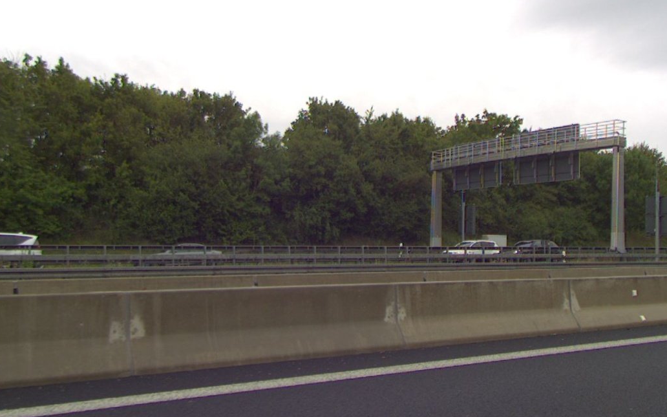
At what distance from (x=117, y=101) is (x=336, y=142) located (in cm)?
1679

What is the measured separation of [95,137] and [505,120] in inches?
1711

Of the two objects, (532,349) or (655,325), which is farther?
(655,325)

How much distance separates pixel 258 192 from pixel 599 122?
76.5ft

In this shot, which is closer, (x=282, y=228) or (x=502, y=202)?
(x=282, y=228)

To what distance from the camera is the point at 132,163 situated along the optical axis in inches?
1740

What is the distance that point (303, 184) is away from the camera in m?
52.7

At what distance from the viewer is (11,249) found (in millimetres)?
23902

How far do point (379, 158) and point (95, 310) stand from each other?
49.8 m

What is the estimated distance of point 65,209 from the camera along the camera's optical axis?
40765mm

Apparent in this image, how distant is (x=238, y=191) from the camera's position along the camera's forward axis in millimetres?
46856

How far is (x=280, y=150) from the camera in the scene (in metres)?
47.5

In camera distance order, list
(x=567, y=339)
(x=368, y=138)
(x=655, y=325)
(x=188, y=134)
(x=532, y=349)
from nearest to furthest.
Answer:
(x=532, y=349), (x=567, y=339), (x=655, y=325), (x=188, y=134), (x=368, y=138)

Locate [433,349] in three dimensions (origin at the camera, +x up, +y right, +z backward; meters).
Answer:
(-1.73, 1.27, -8.13)

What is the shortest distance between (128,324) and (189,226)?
127 ft

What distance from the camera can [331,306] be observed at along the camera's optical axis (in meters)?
7.81

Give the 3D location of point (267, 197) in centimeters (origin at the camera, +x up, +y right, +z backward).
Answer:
(88, -558, -5335)

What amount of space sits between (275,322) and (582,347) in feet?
13.1

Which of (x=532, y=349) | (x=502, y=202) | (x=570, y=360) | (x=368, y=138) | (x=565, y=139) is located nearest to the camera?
(x=570, y=360)

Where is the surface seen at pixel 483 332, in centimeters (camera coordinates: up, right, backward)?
(-168, 209, -897)

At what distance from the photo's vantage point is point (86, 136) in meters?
42.2

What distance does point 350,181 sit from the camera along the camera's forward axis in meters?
52.0

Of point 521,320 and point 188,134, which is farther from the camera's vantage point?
point 188,134
